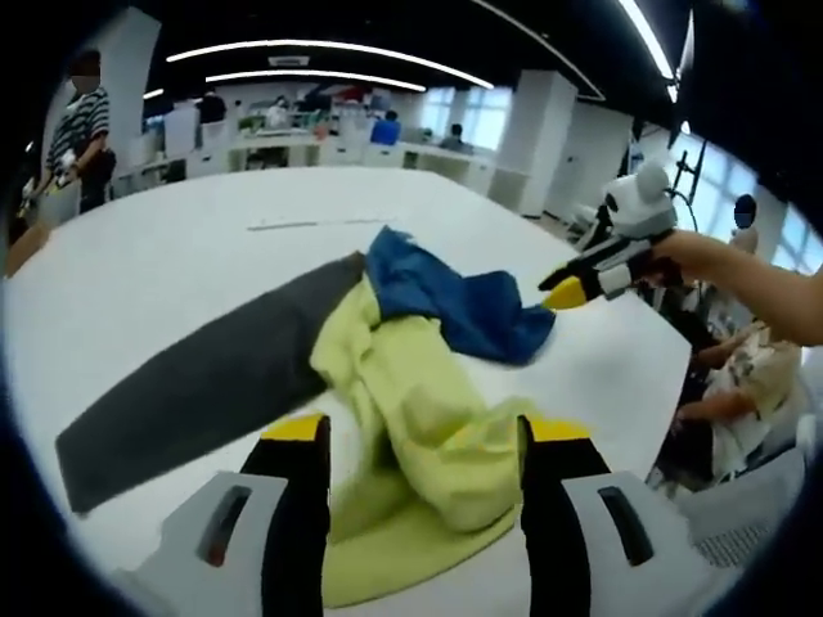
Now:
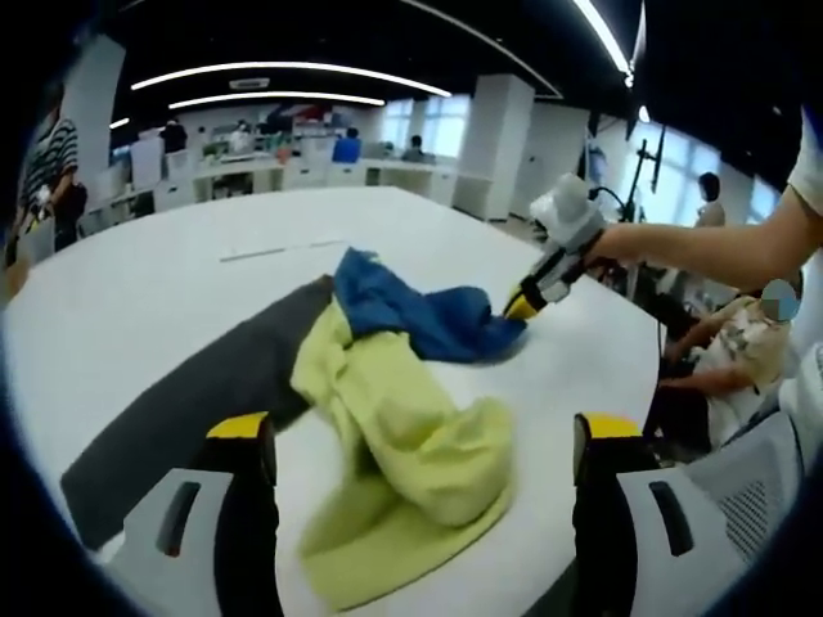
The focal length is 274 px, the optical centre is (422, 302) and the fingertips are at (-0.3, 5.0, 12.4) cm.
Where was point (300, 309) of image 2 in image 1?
[327, 284]
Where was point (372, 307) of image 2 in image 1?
[403, 290]
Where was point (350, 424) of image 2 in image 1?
[372, 413]
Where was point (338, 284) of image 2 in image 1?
[371, 263]
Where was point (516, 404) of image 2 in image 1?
[544, 408]
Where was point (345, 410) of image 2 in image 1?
[368, 397]
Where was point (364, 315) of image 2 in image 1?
[395, 297]
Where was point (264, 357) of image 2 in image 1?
[285, 332]
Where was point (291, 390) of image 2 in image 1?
[309, 368]
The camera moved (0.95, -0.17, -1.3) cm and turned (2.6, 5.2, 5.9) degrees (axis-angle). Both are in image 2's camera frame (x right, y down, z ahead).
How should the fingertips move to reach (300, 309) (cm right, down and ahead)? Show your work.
In image 1: (327, 284)
Lens distortion: small
Corrected for the turn = (327, 284) rotated by (-2.6, -5.2, -5.9) degrees = (298, 308)
Disparity in x = 298 − 300 = -2 px, too small to triangulate
Depth ≈ 29.2 cm
Right of the camera ≈ -14.1 cm
Down from the camera ≈ 0.7 cm
From the fingertips = (right, down, depth) − fingertips = (-14.1, 0.7, 29.2) − (-0.3, 5.0, 12.4) = (-13.8, -4.3, 16.8) cm
Would closing now pinch that exact spot? no
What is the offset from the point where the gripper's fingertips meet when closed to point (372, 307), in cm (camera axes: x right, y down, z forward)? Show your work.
In image 1: (403, 290)
Lens distortion: small
Corrected for the turn = (403, 290) rotated by (-2.6, -5.2, -5.9) degrees = (377, 306)
Disparity in x = 377 − 372 = 5 px, too small to triangulate
Depth ≈ 27.8 cm
Right of the camera = (x − centre x) × depth ÷ focal length = (372 − 422) × 27.8 ÷ 274 = -5.1 cm
Down from the camera = (y − centre y) × depth ÷ focal length = (307 − 302) × 27.8 ÷ 274 = 0.5 cm
From the fingertips = (right, down, depth) − fingertips = (-5.1, 0.5, 27.8) − (-0.3, 5.0, 12.4) = (-4.8, -4.5, 15.4) cm
Would closing now pinch that exact spot? no
